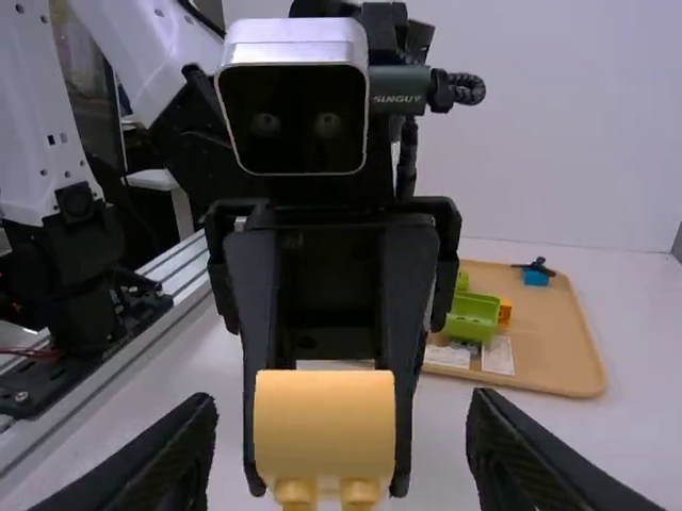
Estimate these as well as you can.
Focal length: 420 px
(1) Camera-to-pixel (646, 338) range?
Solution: ~19.5 inches.
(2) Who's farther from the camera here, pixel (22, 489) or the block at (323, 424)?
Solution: Pixel (22, 489).
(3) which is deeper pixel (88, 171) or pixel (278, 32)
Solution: Pixel (88, 171).
